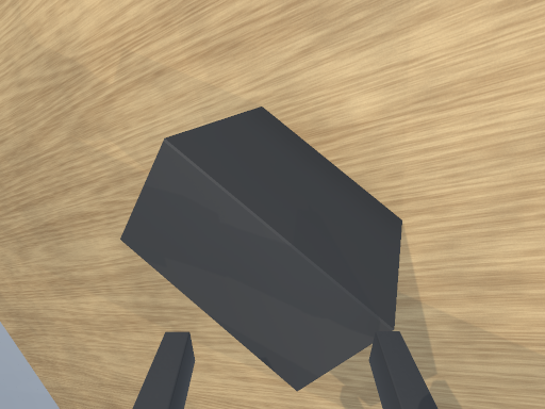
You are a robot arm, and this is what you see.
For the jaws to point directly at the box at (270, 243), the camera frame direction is up.
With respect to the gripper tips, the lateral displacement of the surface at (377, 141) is fifty-nine millimetres right.
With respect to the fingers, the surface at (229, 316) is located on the left.
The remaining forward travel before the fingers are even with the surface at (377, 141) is one hundred eleven millimetres.
